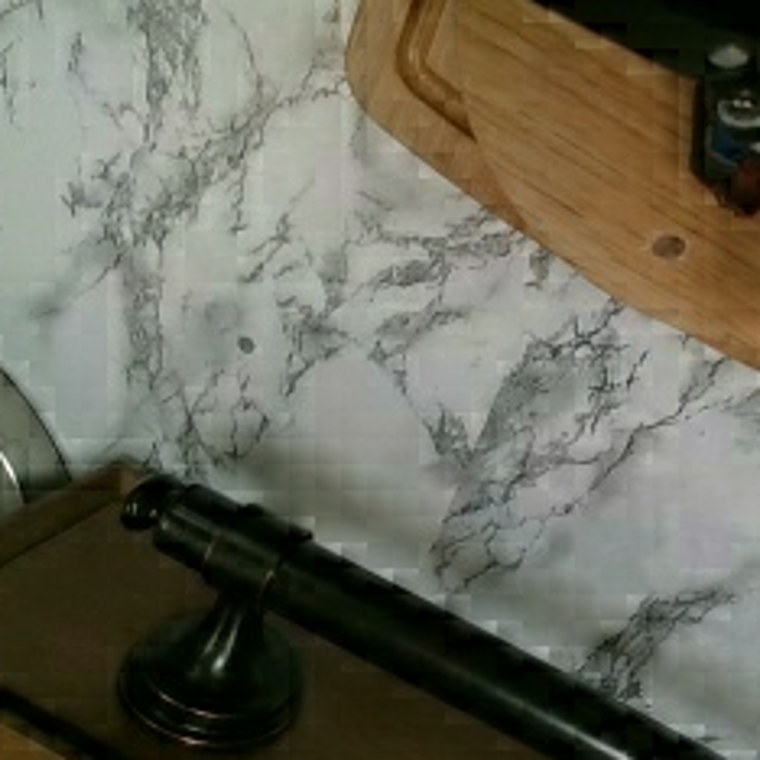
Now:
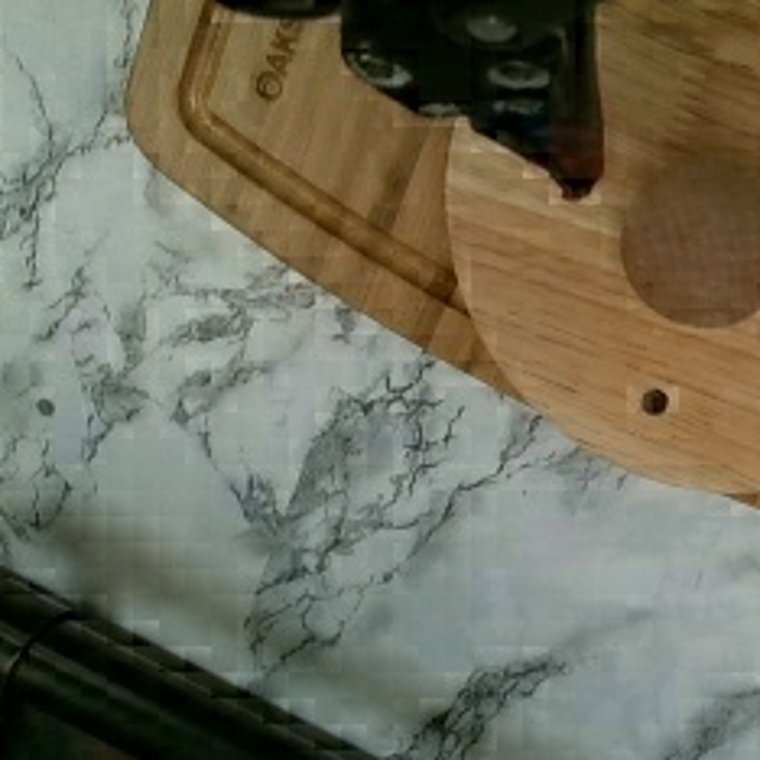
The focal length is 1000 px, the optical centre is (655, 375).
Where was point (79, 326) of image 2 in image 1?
[282, 269]
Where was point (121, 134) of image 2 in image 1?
[329, 87]
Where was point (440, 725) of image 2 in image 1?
[612, 647]
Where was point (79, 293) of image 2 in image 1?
[283, 238]
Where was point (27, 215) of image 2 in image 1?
[235, 163]
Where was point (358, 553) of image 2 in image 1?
[542, 486]
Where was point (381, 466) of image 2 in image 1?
[566, 405]
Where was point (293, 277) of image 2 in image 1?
[492, 226]
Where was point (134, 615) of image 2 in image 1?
[326, 539]
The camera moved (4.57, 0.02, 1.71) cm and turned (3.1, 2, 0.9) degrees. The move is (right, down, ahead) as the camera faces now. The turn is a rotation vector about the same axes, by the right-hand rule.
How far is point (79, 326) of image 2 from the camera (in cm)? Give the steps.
Same point in image 1: (282, 269)
Lens distortion: small
Without the rotation = (282, 269) rotated by (-3.1, -2, -0.9) degrees = (242, 329)
Shift in x = 242 - 79 = 163 px
Pixels from centre = 242 - 655 = -413 px
Depth = (focal length · move right - pixels from centre · move ahead) / shift = (1000 · 4.57 - (-413) · 1.71) / 163 = (4570 - (-706.23)) / 163 = 5276.23 / 163 = 32.4 cm
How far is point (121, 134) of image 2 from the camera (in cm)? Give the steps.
Same point in image 1: (329, 87)
Lens distortion: small
Without the rotation = (329, 87) rotated by (-3.1, -2, -0.9) degrees = (291, 147)
Shift in x = 291 - 121 = 170 px
Pixels from centre = 291 - 655 = -364 px
Depth = (focal length · move right - pixels from centre · move ahead) / shift = (1000 · 4.57 - (-364) · 1.71) / 170 = (4570 - (-622.44)) / 170 = 5192.44 / 170 = 30.5 cm
